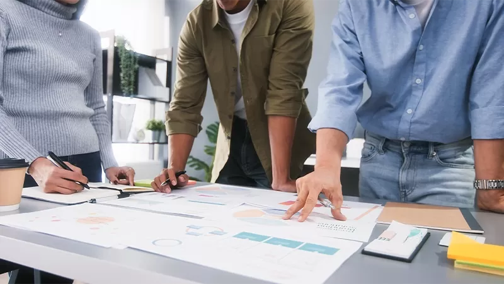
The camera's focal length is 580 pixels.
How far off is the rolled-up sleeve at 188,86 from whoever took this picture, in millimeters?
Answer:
Roughly 1886 mm.
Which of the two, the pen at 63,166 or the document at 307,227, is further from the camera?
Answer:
The pen sits farther back.
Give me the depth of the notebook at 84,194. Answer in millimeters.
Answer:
Around 1361 mm.
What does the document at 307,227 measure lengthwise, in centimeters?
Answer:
Around 32.0 cm long.
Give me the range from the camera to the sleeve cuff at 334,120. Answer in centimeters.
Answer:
The depth is 135.8 cm.
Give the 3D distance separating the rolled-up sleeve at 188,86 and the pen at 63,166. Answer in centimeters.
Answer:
It's about 60.0 cm.
